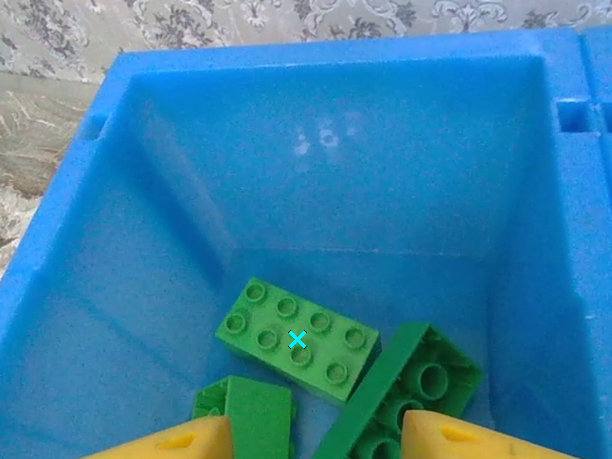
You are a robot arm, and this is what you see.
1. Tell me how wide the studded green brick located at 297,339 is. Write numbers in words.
Three centimetres.
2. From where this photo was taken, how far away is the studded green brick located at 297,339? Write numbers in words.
Twenty centimetres.
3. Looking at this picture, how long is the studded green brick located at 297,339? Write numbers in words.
Six centimetres.
